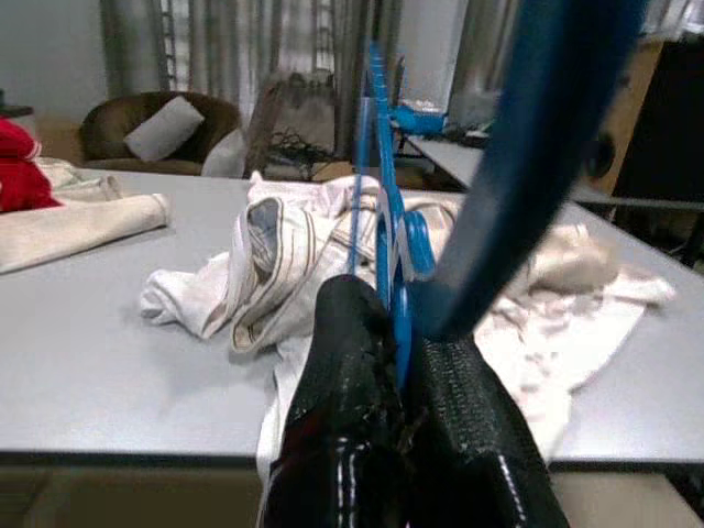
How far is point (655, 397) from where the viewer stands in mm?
368

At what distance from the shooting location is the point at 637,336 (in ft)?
1.466

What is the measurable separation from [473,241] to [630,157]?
3.567ft

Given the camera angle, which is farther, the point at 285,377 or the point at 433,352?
the point at 285,377

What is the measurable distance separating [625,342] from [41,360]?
501 millimetres

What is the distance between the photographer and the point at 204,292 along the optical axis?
400 millimetres

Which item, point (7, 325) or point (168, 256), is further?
point (168, 256)

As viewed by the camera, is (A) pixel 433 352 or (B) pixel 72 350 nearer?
(A) pixel 433 352

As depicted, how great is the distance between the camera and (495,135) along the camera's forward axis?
52 mm

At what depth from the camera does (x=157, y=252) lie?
505 millimetres

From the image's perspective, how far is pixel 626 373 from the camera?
389 millimetres

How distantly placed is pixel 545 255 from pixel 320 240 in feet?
0.786

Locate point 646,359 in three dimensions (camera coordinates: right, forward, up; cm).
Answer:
(27.1, 41.4, -9.3)

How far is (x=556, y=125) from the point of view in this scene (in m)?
0.049

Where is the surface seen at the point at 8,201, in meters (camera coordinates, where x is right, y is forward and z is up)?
(-0.401, 0.518, 0.067)

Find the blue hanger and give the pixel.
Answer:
(380, 209)

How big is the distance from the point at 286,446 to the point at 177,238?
0.528 metres

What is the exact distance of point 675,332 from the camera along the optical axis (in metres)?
0.468
